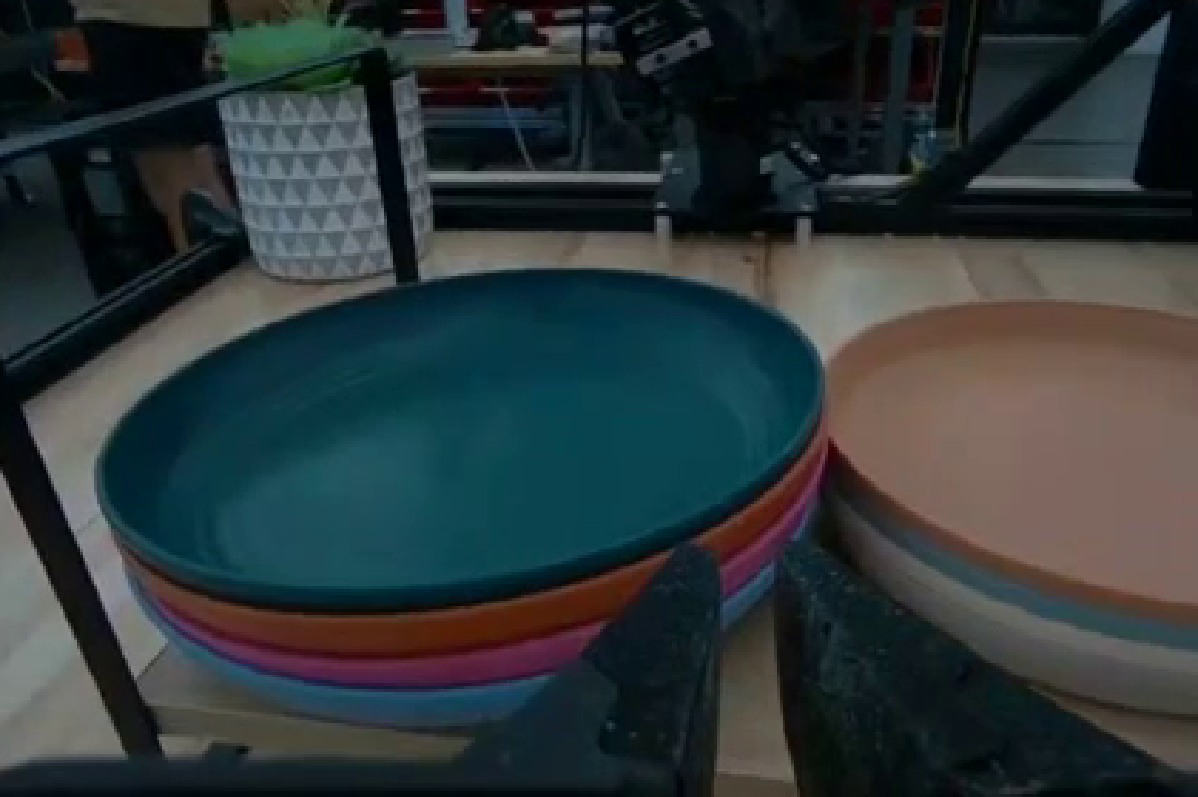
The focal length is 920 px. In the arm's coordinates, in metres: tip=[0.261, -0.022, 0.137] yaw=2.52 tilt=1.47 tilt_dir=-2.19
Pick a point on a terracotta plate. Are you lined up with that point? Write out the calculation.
Terracotta plate: at (1153, 462)
Going straight down, the gripper lands: below the image
Error right in the image: about 0.154 m
Error up in the image: about 0.187 m
Image right, in the arm's axes = (cos(yaw), sin(yaw)) = (cos(2.52), sin(2.52)) = (-0.813, 0.582)
Image up, in the arm's axes = (-sin(yaw), cos(yaw)) = (-0.582, -0.813)
Move = error right * image right + error up * image up = 0.154 * (-0.813, 0.582) + 0.187 * (-0.582, -0.813) = (-0.234, -0.062) m
Target = tip + move = (0.261, -0.022) + (-0.234, -0.062) = (0.027, -0.084) m
Length of the move = sqrt((-0.234)^2 + (-0.062)^2) = 0.242 m
Lined up (within 0.02 m)? 0.242 >= 0.02, so no
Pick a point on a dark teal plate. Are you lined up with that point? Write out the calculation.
Dark teal plate: at (451, 442)
Going straight down, the gripper lands: below the image
Error right in the image: about -0.086 m
Error up in the image: about 0.191 m
Image right, in the arm's axes = (cos(yaw), sin(yaw)) = (cos(2.52), sin(2.52)) = (-0.813, 0.582)
Image up, in the arm's axes = (-sin(yaw), cos(yaw)) = (-0.582, -0.813)
Move = error right * image right + error up * image up = -0.086 * (-0.813, 0.582) + 0.191 * (-0.582, -0.813) = (-0.041, -0.205) m
Target = tip + move = (0.261, -0.022) + (-0.041, -0.205) = (0.220, -0.227) m
Length of the move = sqrt((-0.041)^2 + (-0.205)^2) = 0.209 m
Lined up (within 0.02 m)? 0.209 >= 0.02, so no
